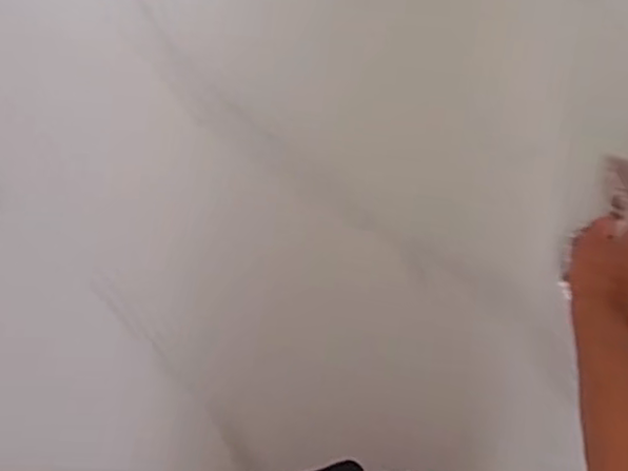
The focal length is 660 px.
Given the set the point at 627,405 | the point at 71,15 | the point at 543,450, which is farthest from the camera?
the point at 71,15

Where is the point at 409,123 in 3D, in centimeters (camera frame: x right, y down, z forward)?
(10.0, -12.0, 70.0)

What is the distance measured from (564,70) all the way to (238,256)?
400 millimetres

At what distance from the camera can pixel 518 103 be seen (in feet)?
2.32

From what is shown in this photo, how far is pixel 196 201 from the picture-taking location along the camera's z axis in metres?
0.71

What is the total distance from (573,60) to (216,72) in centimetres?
38.5

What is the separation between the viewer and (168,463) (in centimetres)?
72.3

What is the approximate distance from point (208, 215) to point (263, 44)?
0.651ft

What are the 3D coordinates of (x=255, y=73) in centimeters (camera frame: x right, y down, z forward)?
(-6.6, -18.1, 71.3)

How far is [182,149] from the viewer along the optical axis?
71.6 centimetres

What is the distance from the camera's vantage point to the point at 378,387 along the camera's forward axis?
695 millimetres

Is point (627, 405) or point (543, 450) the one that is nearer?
point (627, 405)

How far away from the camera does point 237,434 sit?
68.9cm

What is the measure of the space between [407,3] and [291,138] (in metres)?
0.19

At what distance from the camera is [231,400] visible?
2.271ft

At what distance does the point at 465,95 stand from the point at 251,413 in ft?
1.32

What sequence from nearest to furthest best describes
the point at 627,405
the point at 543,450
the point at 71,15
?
the point at 627,405 → the point at 543,450 → the point at 71,15

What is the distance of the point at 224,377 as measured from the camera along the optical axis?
2.285 feet

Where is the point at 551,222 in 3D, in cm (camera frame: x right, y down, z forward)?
(24.1, -1.5, 69.2)

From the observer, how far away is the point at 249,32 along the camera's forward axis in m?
0.71

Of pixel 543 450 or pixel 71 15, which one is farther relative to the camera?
pixel 71 15

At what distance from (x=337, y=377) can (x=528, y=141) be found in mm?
319
